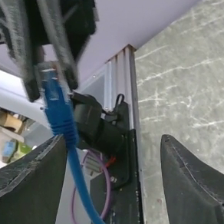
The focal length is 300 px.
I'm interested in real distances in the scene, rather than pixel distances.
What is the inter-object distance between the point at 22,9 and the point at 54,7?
15mm

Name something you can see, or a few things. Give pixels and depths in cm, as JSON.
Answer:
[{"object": "plug", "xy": [54, 100], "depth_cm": 14.3}]

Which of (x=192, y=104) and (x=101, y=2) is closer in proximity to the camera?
(x=192, y=104)

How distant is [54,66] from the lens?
139mm

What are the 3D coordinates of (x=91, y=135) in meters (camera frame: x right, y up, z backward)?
(-0.036, -0.042, -0.547)

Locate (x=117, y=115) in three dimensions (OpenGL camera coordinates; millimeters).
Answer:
(13, -7, -666)

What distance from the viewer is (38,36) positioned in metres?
0.144

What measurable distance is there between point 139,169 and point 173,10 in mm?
403

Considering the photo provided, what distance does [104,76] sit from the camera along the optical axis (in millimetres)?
827

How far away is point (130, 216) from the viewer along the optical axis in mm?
522

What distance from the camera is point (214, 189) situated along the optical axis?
8.0cm

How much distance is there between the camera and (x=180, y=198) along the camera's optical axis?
3.72 inches

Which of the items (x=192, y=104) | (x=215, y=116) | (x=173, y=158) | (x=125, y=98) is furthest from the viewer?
(x=125, y=98)

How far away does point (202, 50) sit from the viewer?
58.2 centimetres

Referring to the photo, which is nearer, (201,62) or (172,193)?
(172,193)

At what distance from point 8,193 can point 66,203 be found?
62.9 centimetres

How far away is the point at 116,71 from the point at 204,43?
26.2 centimetres

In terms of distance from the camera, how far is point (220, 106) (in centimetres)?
48.5
